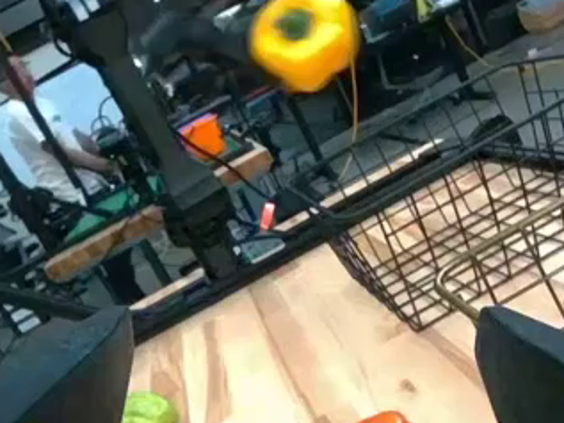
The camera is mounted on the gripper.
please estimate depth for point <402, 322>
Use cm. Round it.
About 50 centimetres
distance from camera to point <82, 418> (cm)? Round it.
About 8 centimetres
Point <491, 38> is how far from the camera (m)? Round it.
About 4.54 metres
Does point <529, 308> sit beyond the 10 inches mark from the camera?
Yes
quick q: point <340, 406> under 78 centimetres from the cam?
Yes
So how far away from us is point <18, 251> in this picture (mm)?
About 2151 millimetres
